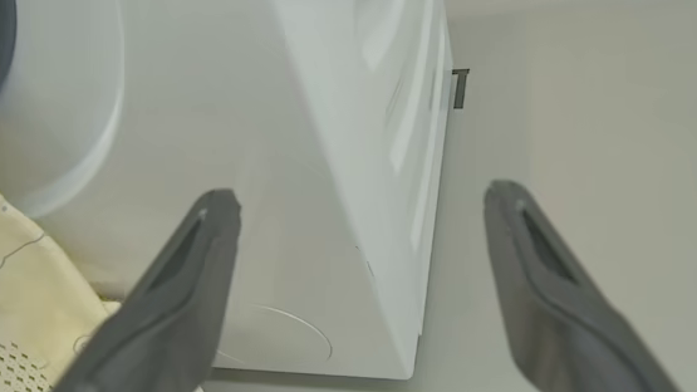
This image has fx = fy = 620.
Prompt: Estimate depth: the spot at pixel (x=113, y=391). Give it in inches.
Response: ~2.7 in

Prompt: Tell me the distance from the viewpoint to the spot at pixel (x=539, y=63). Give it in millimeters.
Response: ~737 mm

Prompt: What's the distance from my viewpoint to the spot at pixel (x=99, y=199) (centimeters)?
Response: ~38.6 cm

